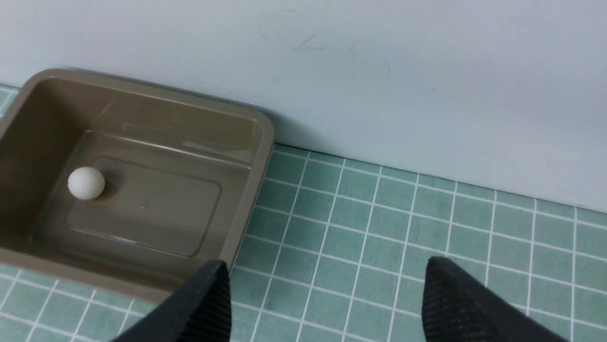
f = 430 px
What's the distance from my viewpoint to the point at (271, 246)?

I'd say 51.9cm.

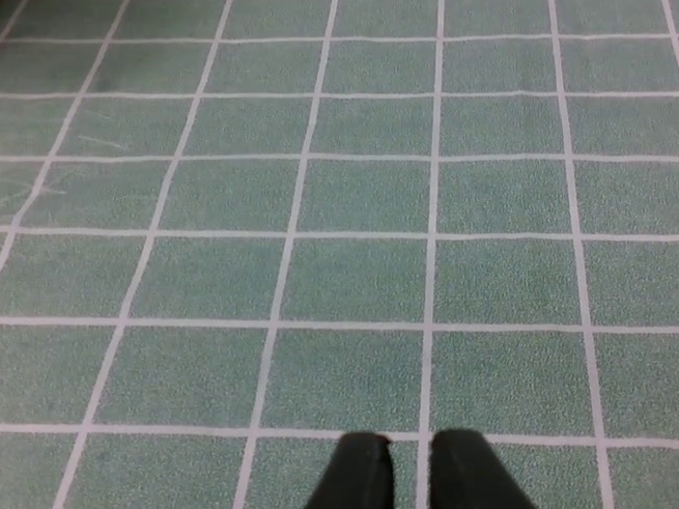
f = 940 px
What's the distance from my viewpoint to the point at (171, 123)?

I'd say 37.4cm.

